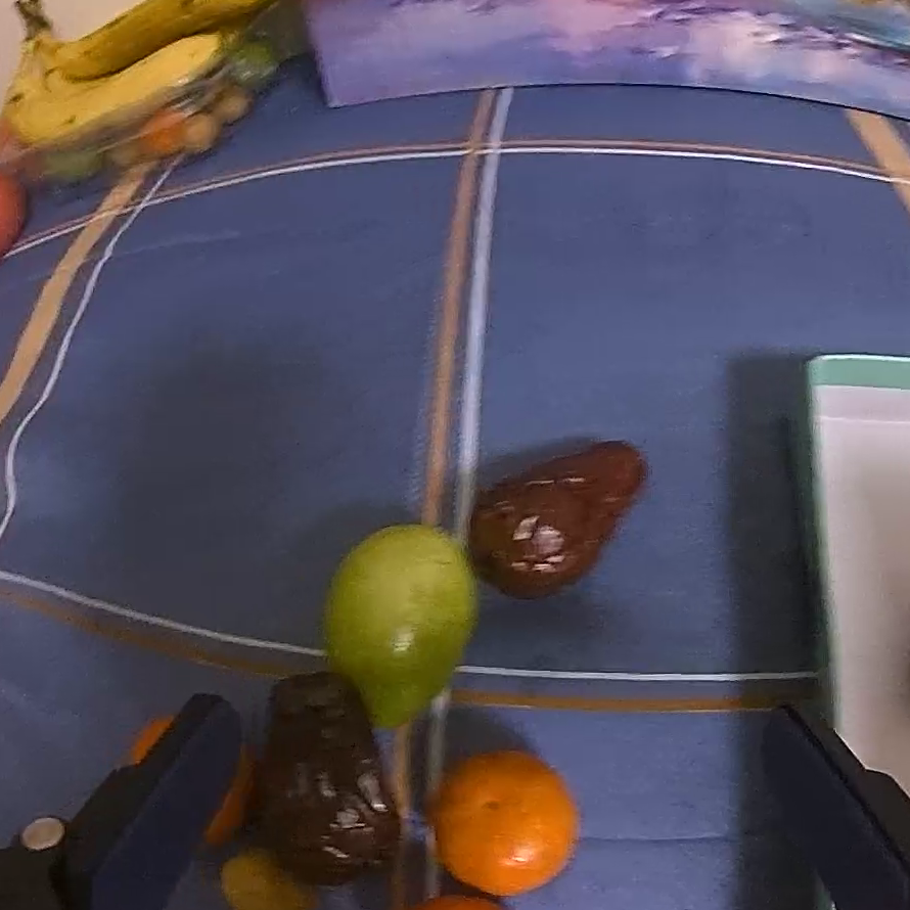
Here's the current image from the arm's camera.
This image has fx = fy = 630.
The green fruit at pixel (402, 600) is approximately 42 millimeters in width.
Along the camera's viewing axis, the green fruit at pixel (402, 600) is 148 millimeters out.
